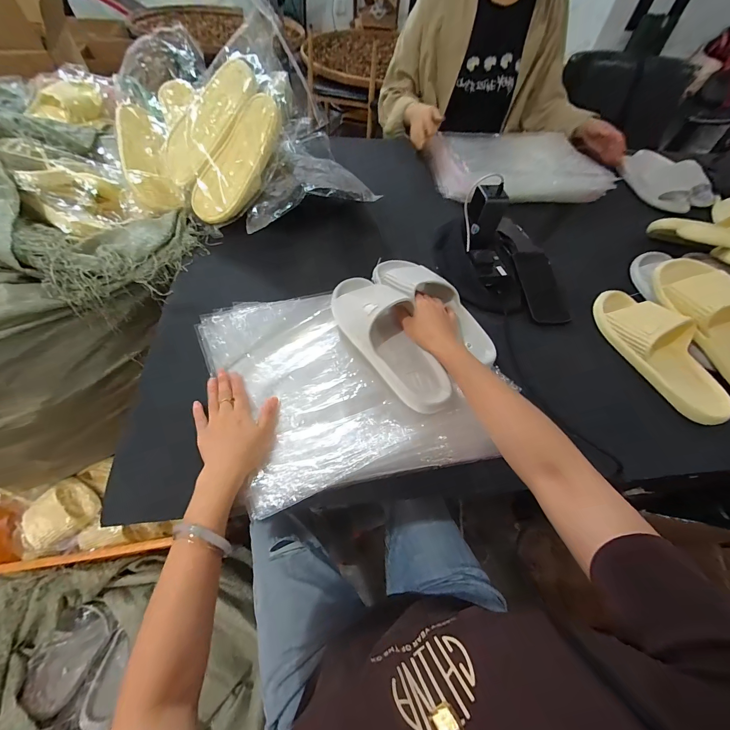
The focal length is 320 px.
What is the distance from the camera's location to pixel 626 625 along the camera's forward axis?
265 mm

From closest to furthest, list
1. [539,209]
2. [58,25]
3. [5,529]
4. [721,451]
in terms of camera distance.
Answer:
[721,451], [5,529], [539,209], [58,25]

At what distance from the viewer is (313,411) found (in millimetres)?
449

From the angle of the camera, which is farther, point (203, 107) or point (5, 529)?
point (5, 529)

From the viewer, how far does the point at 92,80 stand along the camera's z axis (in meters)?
0.97

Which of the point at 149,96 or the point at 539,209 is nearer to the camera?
the point at 149,96

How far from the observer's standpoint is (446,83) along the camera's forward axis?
39.08 inches

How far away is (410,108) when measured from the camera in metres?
0.92

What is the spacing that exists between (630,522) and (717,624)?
0.08 metres

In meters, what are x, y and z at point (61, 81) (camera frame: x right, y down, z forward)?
(-0.867, -0.813, 0.914)

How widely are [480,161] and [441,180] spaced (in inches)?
5.71

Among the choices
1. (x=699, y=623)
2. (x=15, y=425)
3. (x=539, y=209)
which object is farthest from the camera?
(x=539, y=209)

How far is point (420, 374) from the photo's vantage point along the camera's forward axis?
471mm

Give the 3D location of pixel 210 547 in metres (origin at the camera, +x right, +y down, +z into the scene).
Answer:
(-0.156, 0.184, 0.322)

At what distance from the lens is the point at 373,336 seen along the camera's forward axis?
0.48 meters

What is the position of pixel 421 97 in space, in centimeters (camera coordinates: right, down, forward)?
(18.3, -87.3, 104.1)

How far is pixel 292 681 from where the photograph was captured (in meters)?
0.47

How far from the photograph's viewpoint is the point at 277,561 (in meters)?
0.58

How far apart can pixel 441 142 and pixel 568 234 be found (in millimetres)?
447

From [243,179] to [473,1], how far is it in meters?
0.85

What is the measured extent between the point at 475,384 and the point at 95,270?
0.63 m

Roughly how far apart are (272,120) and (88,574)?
3.273 feet

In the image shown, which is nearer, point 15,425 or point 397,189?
point 15,425
